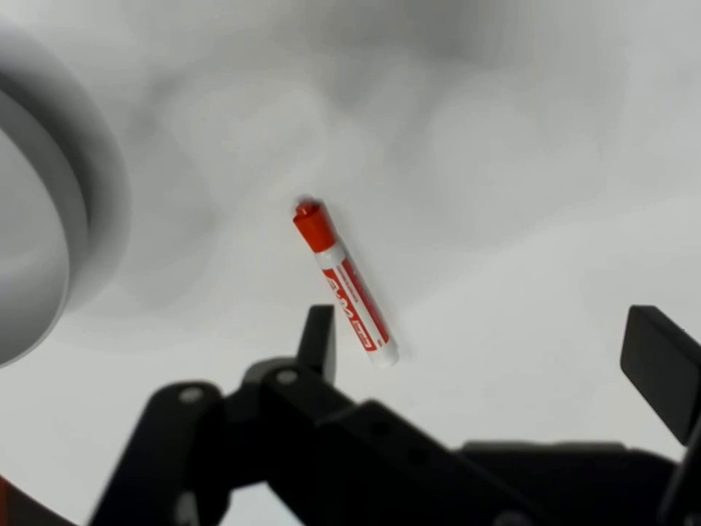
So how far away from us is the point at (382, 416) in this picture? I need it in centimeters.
Its depth is about 9.5cm.
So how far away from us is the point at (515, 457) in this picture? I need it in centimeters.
Its depth is about 9.2cm.
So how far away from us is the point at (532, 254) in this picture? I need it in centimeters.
Its depth is about 32.8cm.
